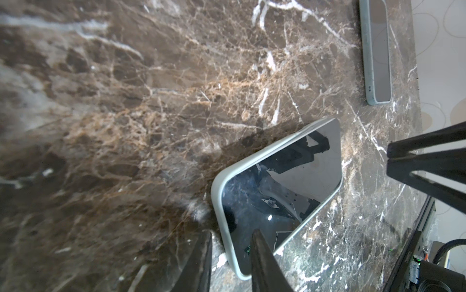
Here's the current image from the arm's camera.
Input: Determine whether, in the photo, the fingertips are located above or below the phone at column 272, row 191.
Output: The fingertips appear below the phone at column 272, row 191 in the photo.
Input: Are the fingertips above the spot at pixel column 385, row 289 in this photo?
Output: Yes.
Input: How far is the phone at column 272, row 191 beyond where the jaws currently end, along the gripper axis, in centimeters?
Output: Estimated 3.0 cm.
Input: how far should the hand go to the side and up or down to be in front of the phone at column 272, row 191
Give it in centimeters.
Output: Go 3.1 cm right and 0.8 cm up.
